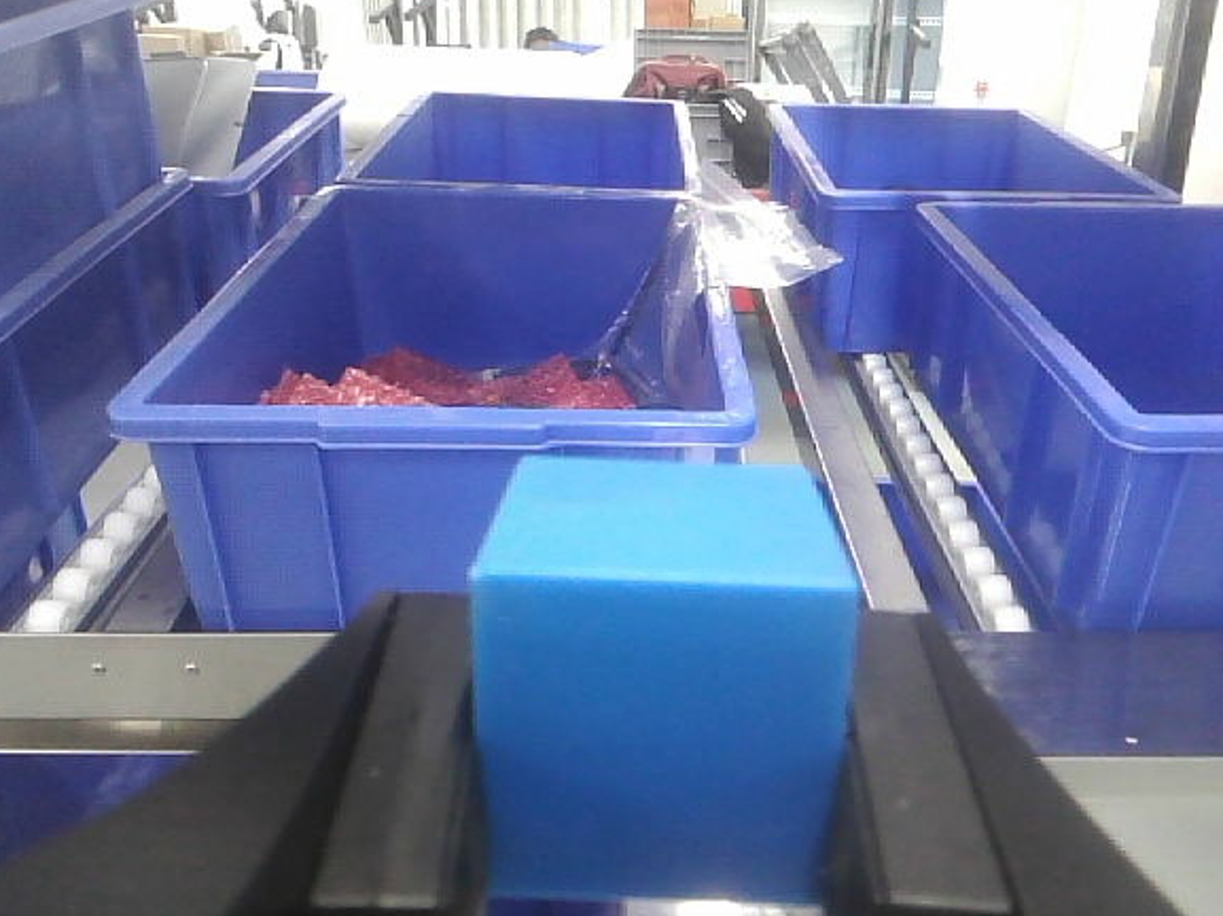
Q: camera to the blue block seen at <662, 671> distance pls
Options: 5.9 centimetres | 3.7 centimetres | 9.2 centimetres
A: 9.2 centimetres
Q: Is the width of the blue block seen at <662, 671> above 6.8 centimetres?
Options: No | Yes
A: No
